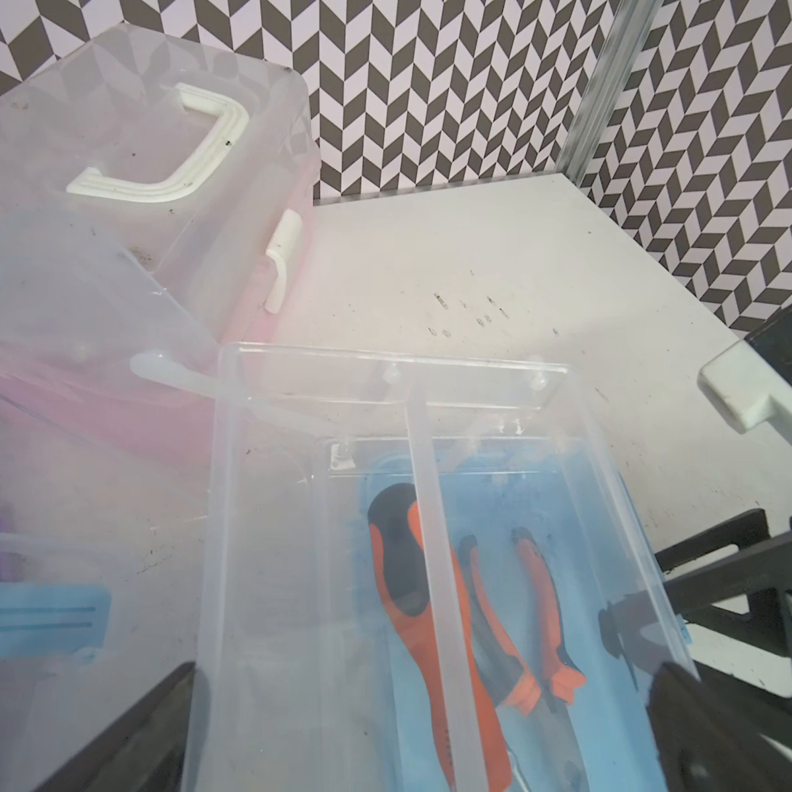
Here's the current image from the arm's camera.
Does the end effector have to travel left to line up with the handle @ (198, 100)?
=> yes
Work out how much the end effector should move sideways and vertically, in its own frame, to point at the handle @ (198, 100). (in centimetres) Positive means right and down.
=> [-12.7, -12.8]
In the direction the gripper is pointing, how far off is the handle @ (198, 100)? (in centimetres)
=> 27.0
